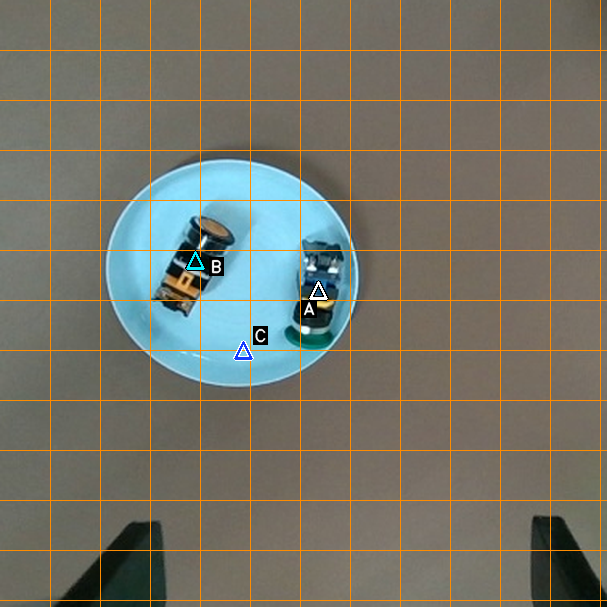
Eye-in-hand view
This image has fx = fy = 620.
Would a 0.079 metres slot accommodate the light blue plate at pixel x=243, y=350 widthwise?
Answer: No
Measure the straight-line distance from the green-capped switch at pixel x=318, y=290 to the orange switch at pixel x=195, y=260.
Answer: 0.090 metres
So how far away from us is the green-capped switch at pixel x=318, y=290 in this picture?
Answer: 0.460 metres
